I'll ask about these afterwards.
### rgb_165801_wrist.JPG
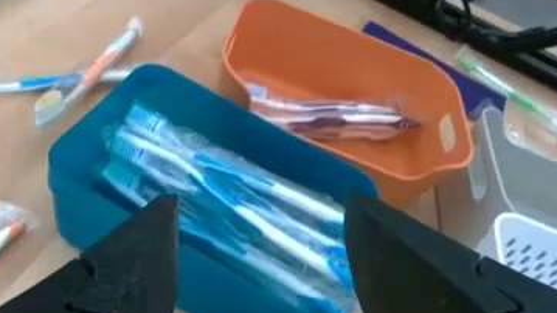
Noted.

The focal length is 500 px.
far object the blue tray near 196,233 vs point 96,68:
point 96,68
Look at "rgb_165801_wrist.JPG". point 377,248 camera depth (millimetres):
92
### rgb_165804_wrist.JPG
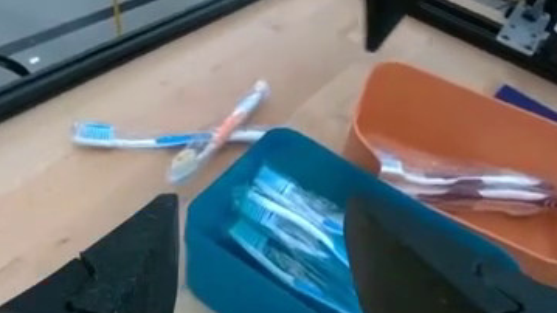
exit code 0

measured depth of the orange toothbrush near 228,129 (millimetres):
437
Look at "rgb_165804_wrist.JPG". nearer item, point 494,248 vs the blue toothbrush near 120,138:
point 494,248
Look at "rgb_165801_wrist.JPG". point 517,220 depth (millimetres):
339
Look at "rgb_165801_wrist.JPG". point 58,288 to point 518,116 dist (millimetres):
666
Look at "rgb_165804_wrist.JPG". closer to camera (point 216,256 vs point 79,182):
point 216,256
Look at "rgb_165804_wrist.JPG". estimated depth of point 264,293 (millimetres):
279
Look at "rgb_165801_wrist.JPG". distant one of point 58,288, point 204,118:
point 204,118
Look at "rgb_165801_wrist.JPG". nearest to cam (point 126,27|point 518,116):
point 126,27
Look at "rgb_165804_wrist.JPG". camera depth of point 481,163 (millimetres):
479
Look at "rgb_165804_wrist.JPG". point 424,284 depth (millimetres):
78
